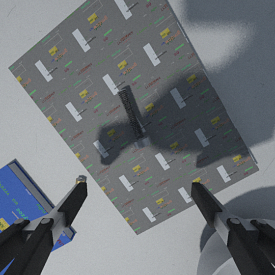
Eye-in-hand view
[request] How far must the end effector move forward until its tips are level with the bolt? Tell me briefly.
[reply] That'd be 2.8 cm.
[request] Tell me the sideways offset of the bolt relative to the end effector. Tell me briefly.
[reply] 0.2 cm left or so.
